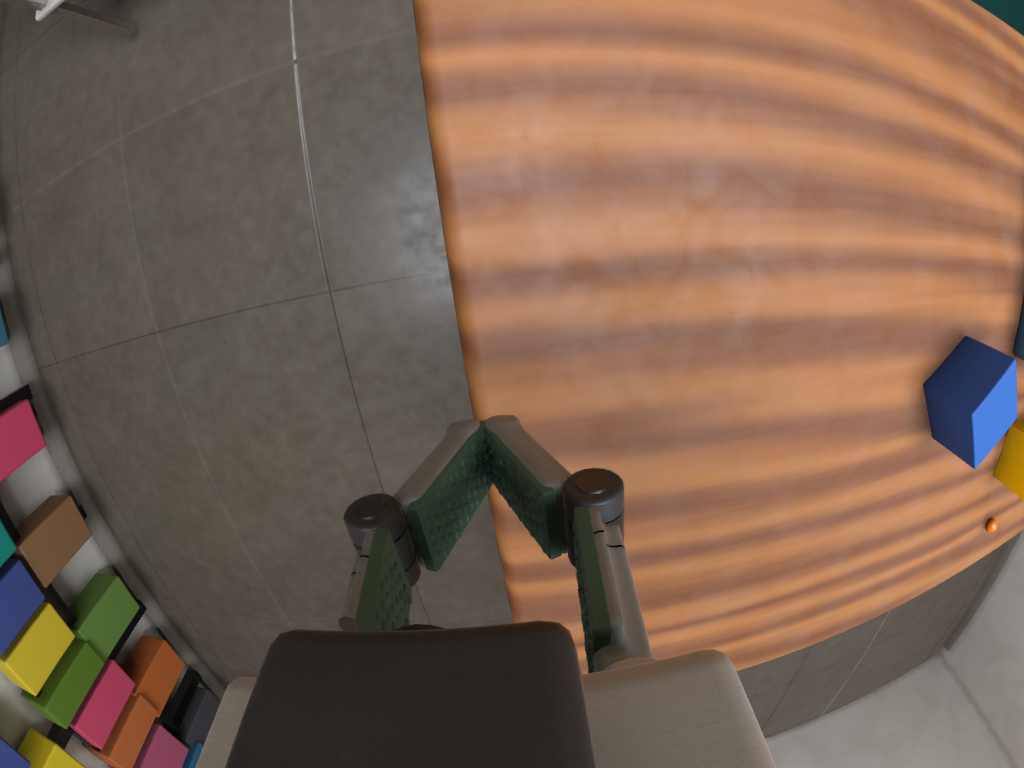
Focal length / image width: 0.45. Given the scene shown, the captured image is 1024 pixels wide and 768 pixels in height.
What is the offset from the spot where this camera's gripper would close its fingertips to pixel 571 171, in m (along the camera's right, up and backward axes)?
(0.038, 0.133, -0.059)

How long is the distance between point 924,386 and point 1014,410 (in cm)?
10.1

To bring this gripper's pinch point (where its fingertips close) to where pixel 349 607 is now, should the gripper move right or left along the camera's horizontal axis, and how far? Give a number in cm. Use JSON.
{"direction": "left", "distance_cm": 2.6}

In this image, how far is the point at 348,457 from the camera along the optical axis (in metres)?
1.243

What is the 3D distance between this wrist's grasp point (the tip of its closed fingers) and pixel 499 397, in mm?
106

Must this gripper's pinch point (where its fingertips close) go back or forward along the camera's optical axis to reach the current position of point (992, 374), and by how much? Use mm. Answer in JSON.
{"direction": "forward", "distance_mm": 59}

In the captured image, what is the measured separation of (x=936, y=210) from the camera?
219 millimetres

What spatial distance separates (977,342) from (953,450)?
0.307 ft

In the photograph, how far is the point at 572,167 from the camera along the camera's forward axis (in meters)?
0.215

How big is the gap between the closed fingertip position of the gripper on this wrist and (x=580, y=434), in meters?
0.126

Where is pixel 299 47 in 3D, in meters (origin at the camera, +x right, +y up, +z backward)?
(-0.514, 0.815, -0.825)

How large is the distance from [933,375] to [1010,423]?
0.316ft

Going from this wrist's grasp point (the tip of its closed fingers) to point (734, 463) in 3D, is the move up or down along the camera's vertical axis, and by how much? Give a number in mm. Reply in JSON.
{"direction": "down", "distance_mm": 28}

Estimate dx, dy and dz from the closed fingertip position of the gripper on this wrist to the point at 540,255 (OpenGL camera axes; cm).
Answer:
(2.3, 9.2, -7.6)

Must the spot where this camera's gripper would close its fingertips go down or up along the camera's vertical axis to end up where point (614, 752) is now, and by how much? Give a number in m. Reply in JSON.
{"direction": "down", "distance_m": 0.017}

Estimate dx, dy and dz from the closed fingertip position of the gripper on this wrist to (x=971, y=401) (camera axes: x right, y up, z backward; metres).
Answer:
(0.351, 0.013, -0.066)

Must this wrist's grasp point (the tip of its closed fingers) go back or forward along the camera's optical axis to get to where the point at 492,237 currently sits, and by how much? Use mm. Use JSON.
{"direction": "forward", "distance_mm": 71}

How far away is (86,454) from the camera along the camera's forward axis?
1222mm

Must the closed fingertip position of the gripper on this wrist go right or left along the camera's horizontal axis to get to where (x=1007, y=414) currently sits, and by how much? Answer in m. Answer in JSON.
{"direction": "right", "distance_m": 0.414}

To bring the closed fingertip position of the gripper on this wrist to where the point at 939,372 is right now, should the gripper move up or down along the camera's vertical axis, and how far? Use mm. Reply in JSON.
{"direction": "up", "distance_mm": 35}
